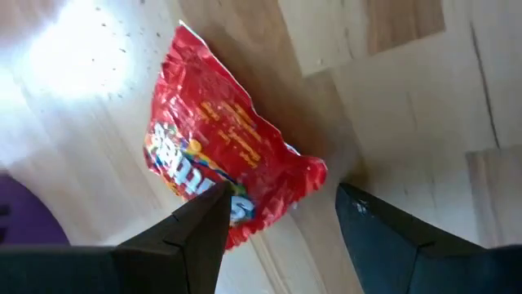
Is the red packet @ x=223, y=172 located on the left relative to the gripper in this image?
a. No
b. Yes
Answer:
b
